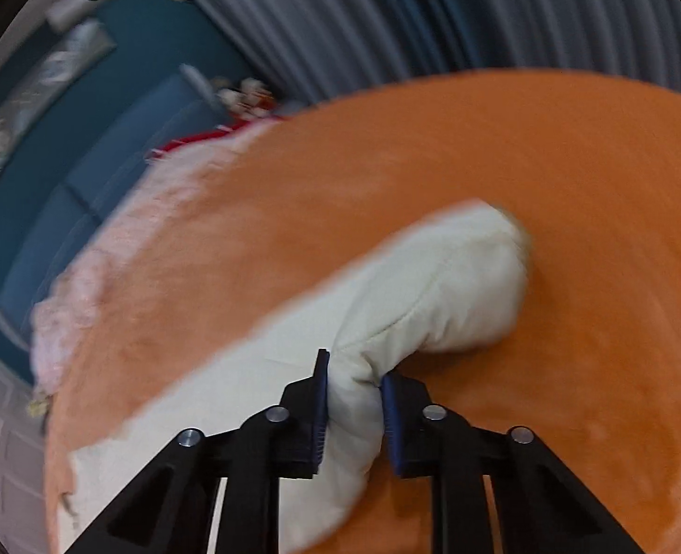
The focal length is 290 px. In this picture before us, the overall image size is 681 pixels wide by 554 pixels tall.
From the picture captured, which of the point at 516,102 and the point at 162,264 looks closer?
the point at 516,102

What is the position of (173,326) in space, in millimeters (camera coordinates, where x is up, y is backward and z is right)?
(-67, -355, -234)

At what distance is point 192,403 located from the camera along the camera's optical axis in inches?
7.73

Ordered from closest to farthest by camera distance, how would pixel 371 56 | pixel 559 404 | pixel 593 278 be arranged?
pixel 559 404, pixel 593 278, pixel 371 56

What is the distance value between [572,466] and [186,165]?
1346 millimetres

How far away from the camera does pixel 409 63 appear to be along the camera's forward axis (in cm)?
91.1

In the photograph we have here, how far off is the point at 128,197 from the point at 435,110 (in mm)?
1282

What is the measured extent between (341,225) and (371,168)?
0.328 ft

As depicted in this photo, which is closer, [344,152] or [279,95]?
[344,152]

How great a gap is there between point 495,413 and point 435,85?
0.562 m

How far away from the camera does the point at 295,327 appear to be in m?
0.188

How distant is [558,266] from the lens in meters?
0.136

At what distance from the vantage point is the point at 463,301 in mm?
116

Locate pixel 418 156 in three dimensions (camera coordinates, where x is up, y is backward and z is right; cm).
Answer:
(13.5, -29.7, 8.5)

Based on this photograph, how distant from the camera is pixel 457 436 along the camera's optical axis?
6.5 centimetres

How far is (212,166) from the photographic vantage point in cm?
105.0

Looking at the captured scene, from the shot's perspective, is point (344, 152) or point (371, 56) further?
point (371, 56)

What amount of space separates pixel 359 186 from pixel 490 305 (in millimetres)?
234

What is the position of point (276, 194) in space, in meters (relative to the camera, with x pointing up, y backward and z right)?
(0.131, -0.444, -0.102)

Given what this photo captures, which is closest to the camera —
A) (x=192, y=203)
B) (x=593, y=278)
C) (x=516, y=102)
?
(x=593, y=278)

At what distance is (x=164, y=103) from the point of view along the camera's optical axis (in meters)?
1.202

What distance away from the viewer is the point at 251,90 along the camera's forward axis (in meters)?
1.542

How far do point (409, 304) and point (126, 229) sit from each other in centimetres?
125.7
